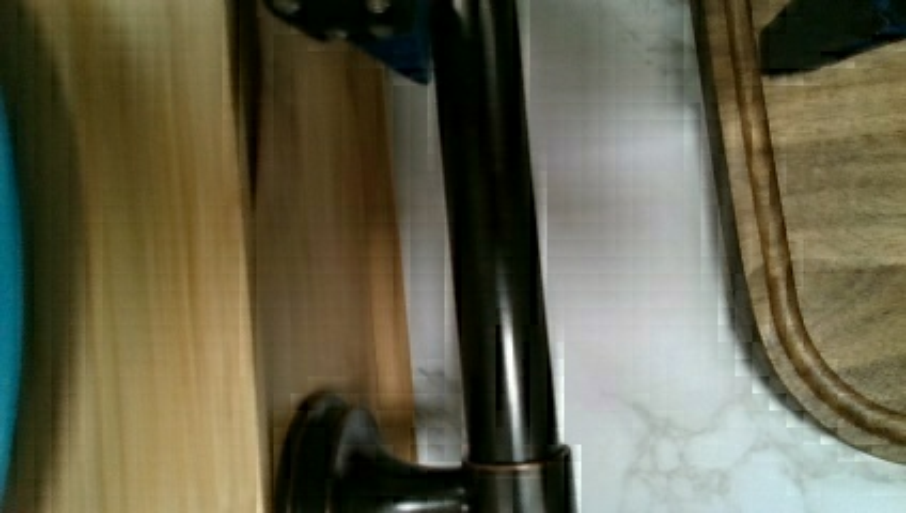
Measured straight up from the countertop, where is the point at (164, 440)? The point at (164, 440) is 132 millimetres above the countertop.
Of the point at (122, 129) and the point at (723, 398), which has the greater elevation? The one that's higher is the point at (122, 129).
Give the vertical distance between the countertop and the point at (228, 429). Relative to the countertop, the height of the point at (228, 429) is 132 millimetres.
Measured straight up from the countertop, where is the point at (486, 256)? The point at (486, 256) is 90 millimetres above the countertop.
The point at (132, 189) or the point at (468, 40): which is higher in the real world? The one that's higher is the point at (132, 189).
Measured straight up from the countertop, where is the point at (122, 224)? Measured up from the countertop, the point at (122, 224) is at 132 millimetres.
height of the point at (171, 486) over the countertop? Relative to the countertop, the height of the point at (171, 486) is 132 millimetres.
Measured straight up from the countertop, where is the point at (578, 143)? The point at (578, 143) is 0 millimetres above the countertop.
